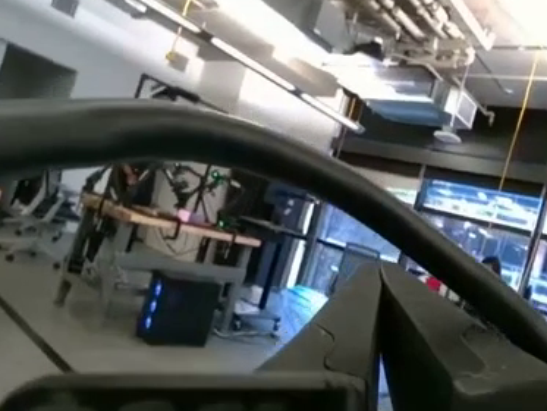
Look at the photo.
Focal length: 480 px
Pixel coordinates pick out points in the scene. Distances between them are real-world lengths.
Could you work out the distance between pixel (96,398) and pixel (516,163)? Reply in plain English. That's roughly 4.87 m.
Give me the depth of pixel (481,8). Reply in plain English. Pixel (481,8) sits about 3.56 m away.
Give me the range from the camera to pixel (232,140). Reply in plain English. Depth: 0.06 m.
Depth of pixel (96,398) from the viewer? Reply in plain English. Somewhere near 0.04 m.
